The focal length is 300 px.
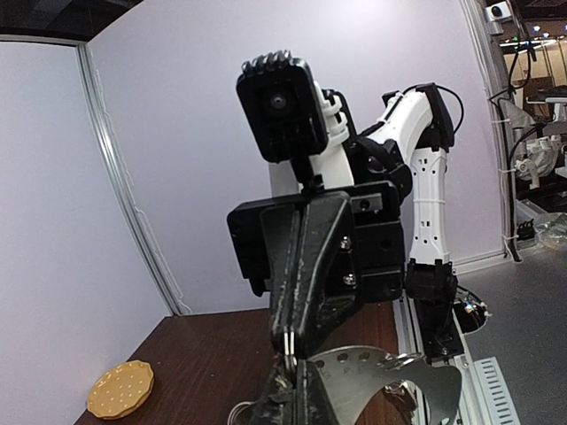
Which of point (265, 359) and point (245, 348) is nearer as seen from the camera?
point (265, 359)

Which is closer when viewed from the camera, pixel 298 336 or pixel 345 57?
pixel 298 336

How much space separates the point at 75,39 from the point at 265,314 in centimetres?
293.1

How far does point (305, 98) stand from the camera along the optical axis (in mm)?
129

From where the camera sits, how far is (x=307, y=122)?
0.449ft

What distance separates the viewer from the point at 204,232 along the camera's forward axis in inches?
31.94

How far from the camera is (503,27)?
434 millimetres

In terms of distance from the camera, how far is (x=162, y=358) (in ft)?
2.177

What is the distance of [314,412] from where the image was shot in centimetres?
6.2

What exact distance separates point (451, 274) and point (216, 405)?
1.596 feet

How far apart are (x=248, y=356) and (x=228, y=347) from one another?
76 millimetres

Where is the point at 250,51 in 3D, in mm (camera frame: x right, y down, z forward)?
(-97, -393, 612)

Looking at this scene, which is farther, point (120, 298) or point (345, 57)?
point (120, 298)

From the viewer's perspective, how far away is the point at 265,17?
1.886 ft

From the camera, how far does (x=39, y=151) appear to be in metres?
0.556

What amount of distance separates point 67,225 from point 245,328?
21.18 inches

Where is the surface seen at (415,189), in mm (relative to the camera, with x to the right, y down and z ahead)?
(206, -52, 467)
